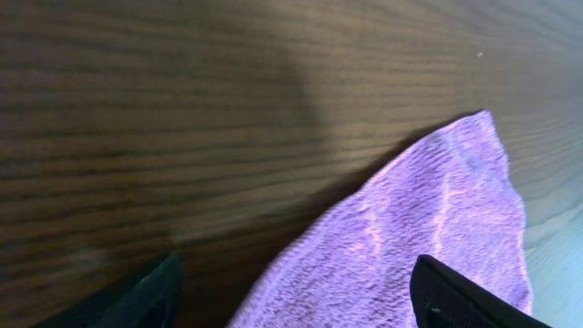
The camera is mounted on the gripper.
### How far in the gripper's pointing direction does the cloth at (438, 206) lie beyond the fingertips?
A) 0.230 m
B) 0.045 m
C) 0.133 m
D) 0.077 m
D

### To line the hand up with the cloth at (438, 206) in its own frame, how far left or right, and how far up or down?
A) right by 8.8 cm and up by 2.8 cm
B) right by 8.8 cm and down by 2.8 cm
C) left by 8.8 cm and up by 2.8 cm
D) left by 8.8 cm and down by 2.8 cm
B

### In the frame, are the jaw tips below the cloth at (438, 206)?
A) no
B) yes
B

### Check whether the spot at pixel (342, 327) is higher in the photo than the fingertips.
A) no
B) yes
A

